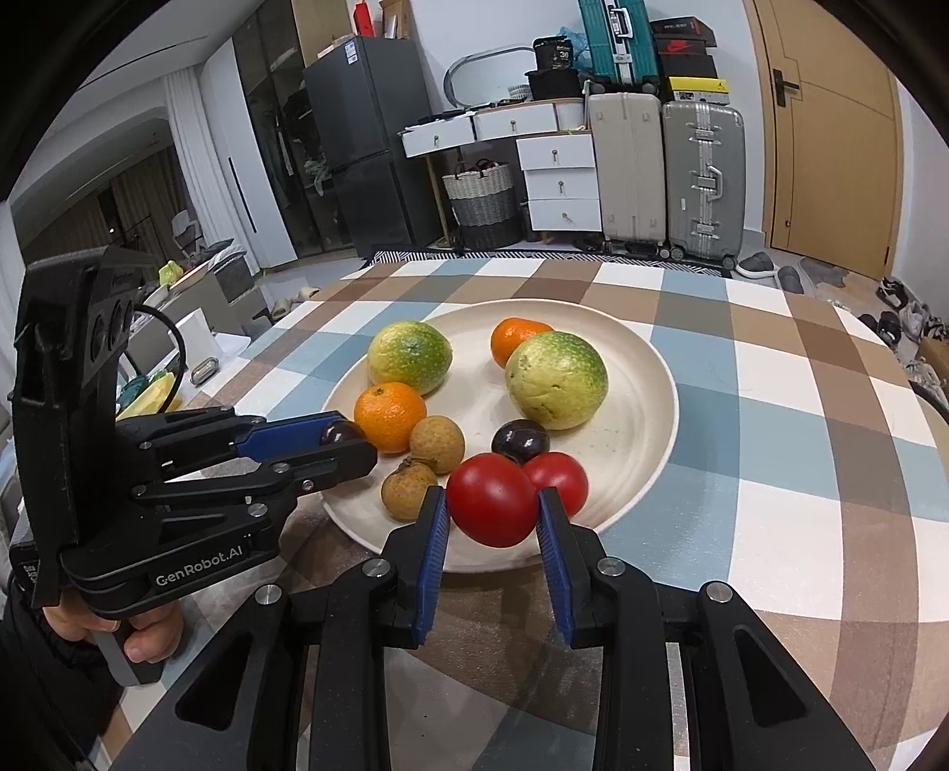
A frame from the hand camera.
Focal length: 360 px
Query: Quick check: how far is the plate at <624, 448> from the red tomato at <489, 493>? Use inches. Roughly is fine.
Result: Best guess: 4 in.
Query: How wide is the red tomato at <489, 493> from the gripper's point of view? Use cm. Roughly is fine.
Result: About 3 cm, judging by the image.
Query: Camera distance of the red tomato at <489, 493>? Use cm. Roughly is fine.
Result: Close to 11 cm.
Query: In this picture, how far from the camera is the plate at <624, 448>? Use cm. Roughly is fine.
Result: Looks like 17 cm.
